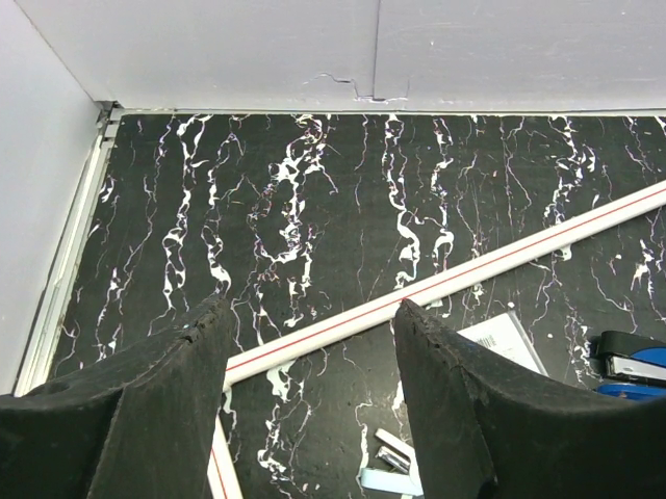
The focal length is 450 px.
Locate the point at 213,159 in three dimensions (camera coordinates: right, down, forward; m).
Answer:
(-0.155, -0.117, 0.579)

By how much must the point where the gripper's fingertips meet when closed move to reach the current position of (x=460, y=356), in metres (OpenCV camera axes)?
(0.034, 0.003, -0.055)

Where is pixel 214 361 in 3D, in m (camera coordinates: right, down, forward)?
(-0.033, 0.032, 0.126)

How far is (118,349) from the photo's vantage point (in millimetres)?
483

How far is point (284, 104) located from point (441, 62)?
20.7cm

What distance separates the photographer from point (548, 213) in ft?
1.73

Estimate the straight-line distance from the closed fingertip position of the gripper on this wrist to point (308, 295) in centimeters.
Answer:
35.4

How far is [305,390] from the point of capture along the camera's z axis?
0.46 metres

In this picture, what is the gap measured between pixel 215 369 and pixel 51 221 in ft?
1.83

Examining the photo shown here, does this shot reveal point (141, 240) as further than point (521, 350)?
Yes

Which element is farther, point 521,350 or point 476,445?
point 521,350

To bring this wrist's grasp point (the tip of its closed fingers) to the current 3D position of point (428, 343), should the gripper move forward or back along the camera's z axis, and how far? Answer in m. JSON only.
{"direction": "back", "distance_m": 0.045}

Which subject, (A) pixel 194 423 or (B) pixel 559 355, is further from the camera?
(B) pixel 559 355

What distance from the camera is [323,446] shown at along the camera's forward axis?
43.8 centimetres

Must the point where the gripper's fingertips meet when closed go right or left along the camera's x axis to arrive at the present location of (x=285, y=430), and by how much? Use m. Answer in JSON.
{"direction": "left", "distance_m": 0.040}

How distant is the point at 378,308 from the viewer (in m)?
0.47

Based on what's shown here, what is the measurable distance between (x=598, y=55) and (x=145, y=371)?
2.006 ft

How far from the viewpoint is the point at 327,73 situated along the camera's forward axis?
568 mm

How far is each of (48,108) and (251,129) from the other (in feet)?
0.83

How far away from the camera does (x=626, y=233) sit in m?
0.51

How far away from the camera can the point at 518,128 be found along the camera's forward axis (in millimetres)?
578

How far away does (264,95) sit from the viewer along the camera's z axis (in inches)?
23.60

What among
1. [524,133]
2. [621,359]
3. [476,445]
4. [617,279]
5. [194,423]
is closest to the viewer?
[476,445]

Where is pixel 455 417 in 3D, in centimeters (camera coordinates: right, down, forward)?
(2.3, 3.2, 8.5)

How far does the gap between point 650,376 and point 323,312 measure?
0.32m

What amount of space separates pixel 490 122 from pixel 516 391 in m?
0.57

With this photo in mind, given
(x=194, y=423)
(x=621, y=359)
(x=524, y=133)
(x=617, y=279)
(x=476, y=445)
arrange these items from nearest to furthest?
(x=476, y=445)
(x=194, y=423)
(x=621, y=359)
(x=617, y=279)
(x=524, y=133)
